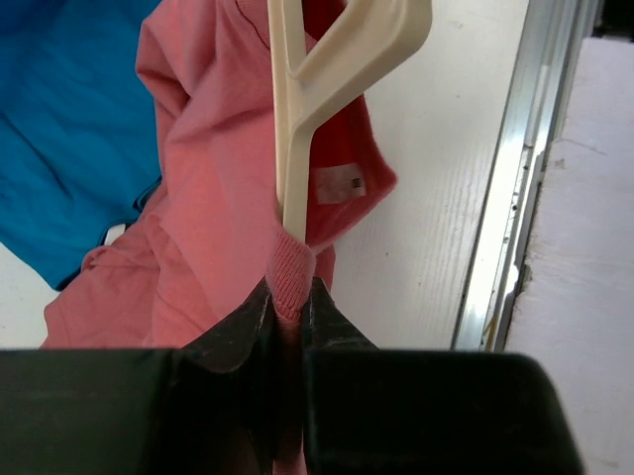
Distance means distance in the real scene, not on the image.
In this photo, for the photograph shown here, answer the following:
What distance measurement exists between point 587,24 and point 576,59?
0.033m

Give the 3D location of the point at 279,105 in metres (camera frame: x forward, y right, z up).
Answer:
(0.110, -0.008, 0.038)

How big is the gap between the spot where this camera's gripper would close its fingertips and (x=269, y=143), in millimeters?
77

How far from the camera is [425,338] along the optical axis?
337 millimetres

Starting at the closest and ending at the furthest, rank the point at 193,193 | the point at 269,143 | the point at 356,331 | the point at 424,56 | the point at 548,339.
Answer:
the point at 356,331, the point at 269,143, the point at 193,193, the point at 548,339, the point at 424,56

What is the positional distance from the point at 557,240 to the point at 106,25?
485mm

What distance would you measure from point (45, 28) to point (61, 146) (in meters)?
0.135

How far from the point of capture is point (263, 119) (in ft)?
0.640

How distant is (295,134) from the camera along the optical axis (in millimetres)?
108

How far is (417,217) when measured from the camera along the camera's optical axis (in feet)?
1.134

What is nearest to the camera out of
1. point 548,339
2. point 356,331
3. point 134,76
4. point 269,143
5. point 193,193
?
point 356,331

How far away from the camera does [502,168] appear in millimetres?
339

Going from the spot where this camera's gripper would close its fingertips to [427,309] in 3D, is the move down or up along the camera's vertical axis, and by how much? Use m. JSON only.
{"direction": "down", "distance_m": 0.043}

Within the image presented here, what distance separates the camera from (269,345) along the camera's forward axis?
0.091 m

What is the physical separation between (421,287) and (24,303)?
405mm

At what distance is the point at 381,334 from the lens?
34.3cm

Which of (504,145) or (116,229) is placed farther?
(116,229)

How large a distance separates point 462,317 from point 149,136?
340mm

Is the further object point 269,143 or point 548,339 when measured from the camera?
point 548,339

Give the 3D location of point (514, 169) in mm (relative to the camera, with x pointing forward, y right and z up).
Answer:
(337, 179, 63)

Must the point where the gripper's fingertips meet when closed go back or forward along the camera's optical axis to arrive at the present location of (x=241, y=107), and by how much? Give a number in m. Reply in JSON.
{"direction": "forward", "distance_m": 0.051}

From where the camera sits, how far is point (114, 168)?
381 mm

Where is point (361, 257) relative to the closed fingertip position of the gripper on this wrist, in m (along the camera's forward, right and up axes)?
(0.202, 0.052, 0.002)

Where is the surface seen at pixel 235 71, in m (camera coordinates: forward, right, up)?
(0.196, -0.038, 0.086)

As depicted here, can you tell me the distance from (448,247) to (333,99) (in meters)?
0.275

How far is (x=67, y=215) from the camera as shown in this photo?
1.244 ft

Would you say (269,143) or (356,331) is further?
(269,143)
